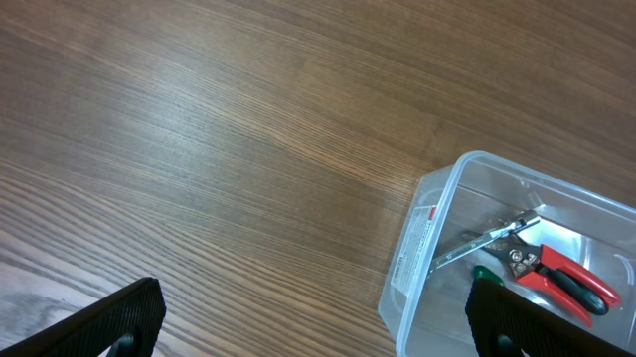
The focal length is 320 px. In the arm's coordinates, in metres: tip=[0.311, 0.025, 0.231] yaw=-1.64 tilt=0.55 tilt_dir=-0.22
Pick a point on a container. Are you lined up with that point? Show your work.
Container: at (478, 191)
Spot straight below the gripper: (296, 232)
Error right in the picture ≈ 0.199 m
Error up in the picture ≈ 0.045 m
Picture right, in the arm's axes = (cos(yaw), sin(yaw)) = (cos(-1.64), sin(-1.64)) = (-0.069, -0.998)
Picture up, in the arm's axes = (-sin(yaw), cos(yaw)) = (0.998, -0.069)
Move = error right * picture right + error up * picture up = 0.199 * (-0.069, -0.998) + 0.045 * (0.998, -0.069) = (0.031, -0.202) m
Target = tip + move = (0.311, 0.025) + (0.031, -0.202) = (0.342, -0.177) m
Distance to move = sqrt(0.031^2 + (-0.202)^2) = 0.204 m
Lined up (within 0.02 m)? 0.204 >= 0.02, so no
